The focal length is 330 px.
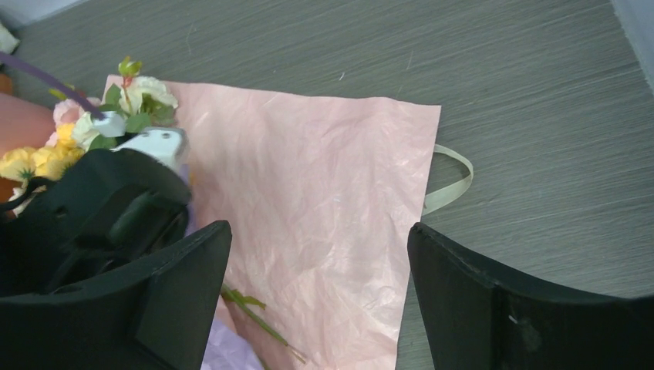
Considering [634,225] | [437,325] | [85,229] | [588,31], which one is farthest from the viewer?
[588,31]

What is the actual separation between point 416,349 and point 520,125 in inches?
11.42

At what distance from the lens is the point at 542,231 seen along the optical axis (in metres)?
0.369

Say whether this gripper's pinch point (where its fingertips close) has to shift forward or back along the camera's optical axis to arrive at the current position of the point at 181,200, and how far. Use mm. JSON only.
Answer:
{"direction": "forward", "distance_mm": 72}

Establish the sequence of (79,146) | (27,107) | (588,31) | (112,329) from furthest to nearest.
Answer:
(27,107)
(79,146)
(588,31)
(112,329)

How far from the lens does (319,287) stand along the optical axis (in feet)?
1.360

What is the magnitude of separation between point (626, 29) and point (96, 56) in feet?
2.533

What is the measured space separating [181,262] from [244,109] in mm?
414

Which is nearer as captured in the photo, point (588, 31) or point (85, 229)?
point (85, 229)

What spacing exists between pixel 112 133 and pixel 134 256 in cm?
25.2

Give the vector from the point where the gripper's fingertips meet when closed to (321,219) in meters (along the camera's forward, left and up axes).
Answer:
(0.275, -0.002, -0.020)

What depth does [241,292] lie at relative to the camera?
43.5cm

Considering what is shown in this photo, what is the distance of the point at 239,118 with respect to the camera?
0.483 meters

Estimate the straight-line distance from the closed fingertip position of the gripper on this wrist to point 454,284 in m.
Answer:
0.067

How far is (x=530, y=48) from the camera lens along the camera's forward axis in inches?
15.94

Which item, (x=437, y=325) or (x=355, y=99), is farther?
(x=355, y=99)

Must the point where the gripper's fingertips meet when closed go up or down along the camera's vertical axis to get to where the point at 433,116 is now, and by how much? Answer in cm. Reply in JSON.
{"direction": "up", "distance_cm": 10.6}

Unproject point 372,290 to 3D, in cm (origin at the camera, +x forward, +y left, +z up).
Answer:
(39.9, -6.0, -12.2)

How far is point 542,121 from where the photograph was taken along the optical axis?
38.8 cm

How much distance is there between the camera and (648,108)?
1.198ft

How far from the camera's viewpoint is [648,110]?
36.5cm

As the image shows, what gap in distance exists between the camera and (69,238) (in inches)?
7.21

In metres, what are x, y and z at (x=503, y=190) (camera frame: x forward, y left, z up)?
(0.385, -0.210, -0.002)

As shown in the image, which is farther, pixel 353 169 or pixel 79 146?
pixel 79 146

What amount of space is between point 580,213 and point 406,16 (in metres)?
0.325

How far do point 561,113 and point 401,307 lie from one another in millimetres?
293

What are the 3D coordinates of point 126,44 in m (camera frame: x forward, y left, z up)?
(0.562, 0.334, 0.247)
